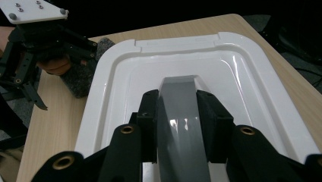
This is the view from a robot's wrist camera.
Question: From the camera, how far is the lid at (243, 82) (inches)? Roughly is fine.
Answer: The estimated depth of the lid at (243, 82) from the camera is 6 inches.

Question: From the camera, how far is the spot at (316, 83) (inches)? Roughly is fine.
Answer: The estimated depth of the spot at (316, 83) from the camera is 49 inches.

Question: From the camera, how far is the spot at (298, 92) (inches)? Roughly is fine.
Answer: The estimated depth of the spot at (298, 92) from the camera is 14 inches.

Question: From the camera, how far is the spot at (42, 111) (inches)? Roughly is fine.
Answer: The estimated depth of the spot at (42, 111) from the camera is 14 inches.

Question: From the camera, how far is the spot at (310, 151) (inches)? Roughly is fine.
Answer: The estimated depth of the spot at (310, 151) from the camera is 4 inches.

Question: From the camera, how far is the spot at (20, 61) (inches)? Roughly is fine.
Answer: The estimated depth of the spot at (20, 61) from the camera is 9 inches.

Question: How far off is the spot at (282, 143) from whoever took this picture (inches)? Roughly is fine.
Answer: The spot at (282, 143) has a depth from the camera of 4 inches.

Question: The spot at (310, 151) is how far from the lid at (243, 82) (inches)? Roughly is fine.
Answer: A string stretched from the lid at (243, 82) to the spot at (310, 151) would measure 3 inches.

